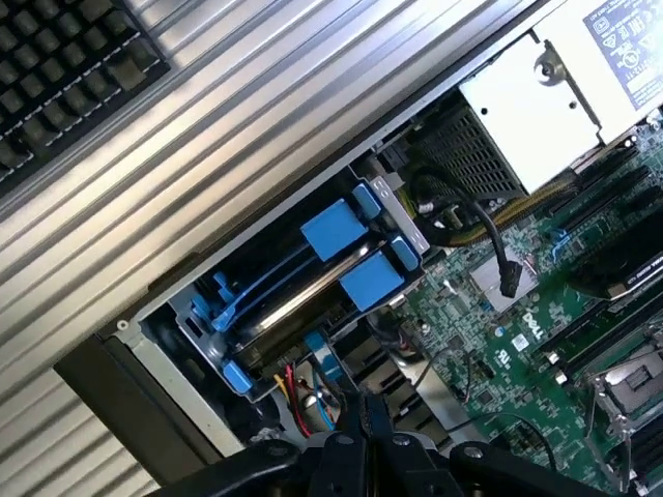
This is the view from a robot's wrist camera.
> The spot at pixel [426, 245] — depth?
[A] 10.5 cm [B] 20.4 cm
B
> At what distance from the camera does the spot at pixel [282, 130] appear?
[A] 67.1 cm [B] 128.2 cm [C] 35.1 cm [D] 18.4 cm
C
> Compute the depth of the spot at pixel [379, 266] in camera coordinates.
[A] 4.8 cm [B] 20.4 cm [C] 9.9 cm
B
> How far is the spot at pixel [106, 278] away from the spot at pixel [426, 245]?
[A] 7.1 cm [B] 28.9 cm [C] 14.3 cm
B
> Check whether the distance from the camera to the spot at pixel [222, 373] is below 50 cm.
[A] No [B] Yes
B
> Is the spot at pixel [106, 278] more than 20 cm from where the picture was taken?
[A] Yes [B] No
A
